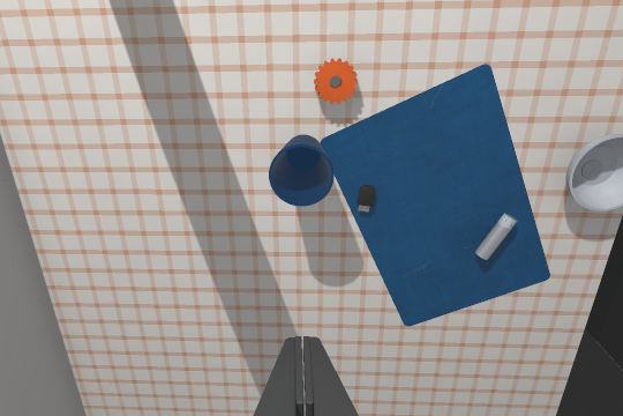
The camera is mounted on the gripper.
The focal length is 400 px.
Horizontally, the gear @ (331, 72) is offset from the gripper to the right.
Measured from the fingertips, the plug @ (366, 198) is 39 centimeters away.
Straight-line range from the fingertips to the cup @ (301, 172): 38 centimeters.
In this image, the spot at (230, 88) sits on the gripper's left.
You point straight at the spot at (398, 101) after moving 12 centimeters to the right and 4 centimeters up.
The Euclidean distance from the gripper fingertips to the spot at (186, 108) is 41 centimeters.
